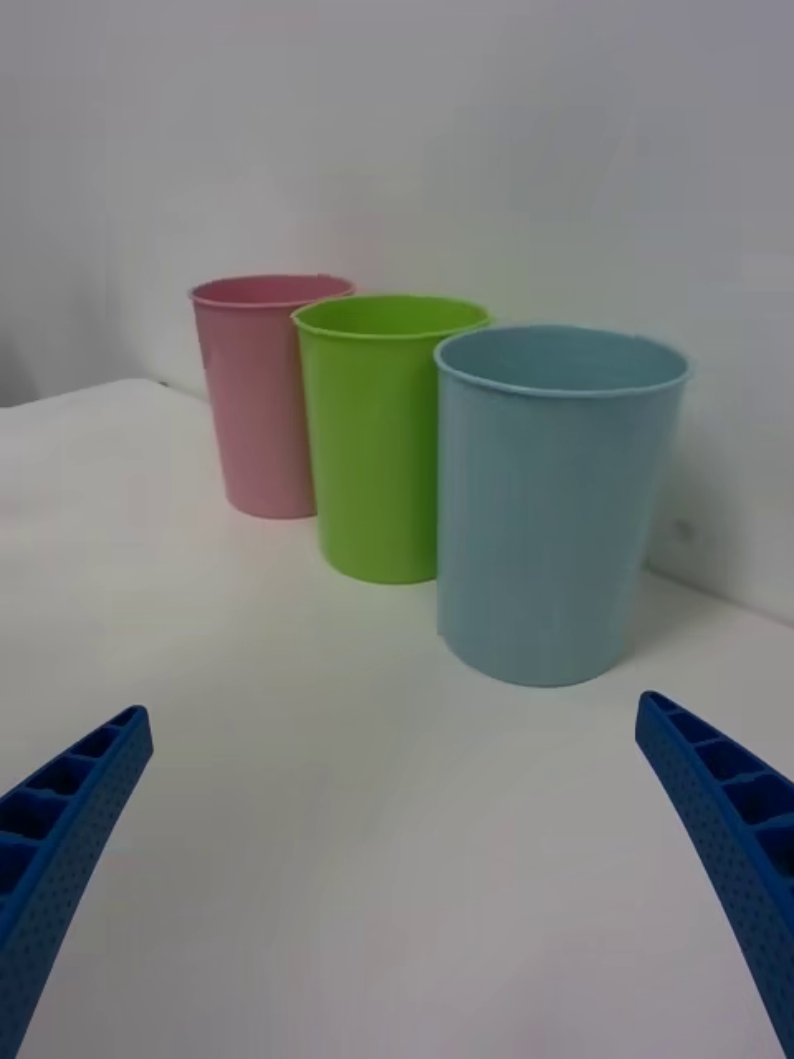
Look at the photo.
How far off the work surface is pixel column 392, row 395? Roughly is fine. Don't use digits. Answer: eighteen centimetres
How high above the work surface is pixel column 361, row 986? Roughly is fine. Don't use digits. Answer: zero centimetres
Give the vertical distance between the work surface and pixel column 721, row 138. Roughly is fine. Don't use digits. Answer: thirty-four centimetres
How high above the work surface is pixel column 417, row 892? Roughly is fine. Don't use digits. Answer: zero centimetres
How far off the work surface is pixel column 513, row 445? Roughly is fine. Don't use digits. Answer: eighteen centimetres
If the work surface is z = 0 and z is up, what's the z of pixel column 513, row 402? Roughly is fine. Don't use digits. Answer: twenty-one centimetres
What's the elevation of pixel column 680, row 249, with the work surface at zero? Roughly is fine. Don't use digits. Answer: twenty-seven centimetres
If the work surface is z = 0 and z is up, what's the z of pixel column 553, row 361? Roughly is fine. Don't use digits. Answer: nineteen centimetres
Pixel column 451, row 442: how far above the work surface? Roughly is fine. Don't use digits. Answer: seventeen centimetres
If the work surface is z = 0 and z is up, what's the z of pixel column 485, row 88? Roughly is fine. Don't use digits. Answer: thirty-eight centimetres
